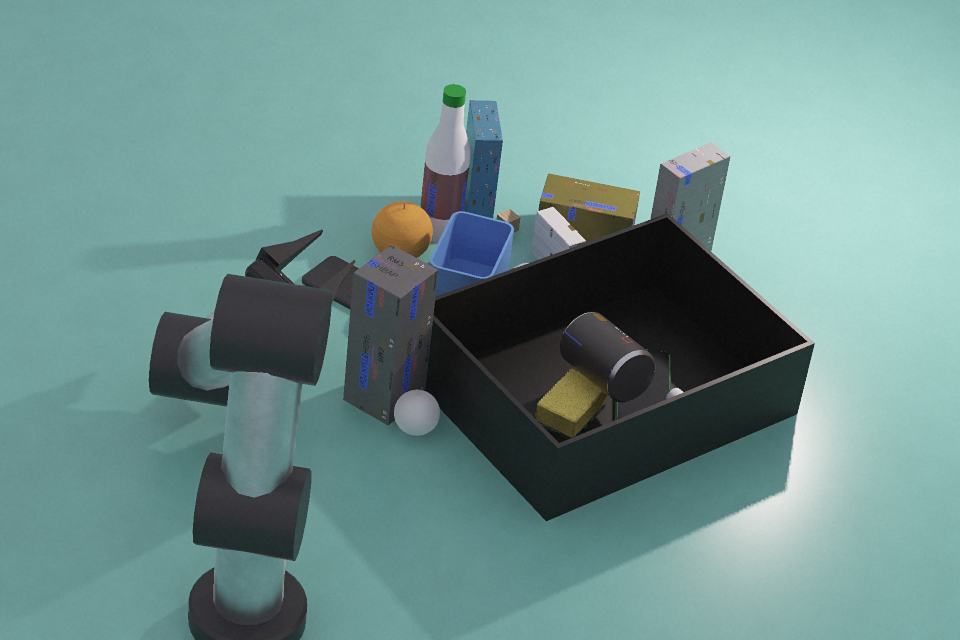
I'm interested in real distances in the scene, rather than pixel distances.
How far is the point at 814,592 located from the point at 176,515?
75.6cm

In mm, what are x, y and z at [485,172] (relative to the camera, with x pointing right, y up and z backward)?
(7, 198, -3173)

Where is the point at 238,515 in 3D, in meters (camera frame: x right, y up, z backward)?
(-0.255, -0.207, -2.493)

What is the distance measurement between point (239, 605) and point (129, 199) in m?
0.832

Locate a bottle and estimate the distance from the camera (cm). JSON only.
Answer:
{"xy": [446, 163], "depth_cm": 313.9}

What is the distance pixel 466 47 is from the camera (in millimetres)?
3604

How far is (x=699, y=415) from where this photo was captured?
2887mm

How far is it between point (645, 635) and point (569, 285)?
562 mm

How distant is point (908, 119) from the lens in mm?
3570

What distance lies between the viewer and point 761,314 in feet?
9.873

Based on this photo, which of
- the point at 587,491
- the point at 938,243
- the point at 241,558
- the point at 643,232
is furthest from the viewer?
the point at 938,243

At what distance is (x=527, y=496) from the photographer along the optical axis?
9.335ft

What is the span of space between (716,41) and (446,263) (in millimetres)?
750

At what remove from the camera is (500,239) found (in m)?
3.158

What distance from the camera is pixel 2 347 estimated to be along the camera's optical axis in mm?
2972

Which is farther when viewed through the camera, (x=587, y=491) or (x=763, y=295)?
(x=763, y=295)

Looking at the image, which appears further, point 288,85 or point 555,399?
point 288,85

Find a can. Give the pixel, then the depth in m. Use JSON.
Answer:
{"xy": [607, 357], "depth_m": 2.908}

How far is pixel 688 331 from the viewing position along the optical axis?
3124 millimetres
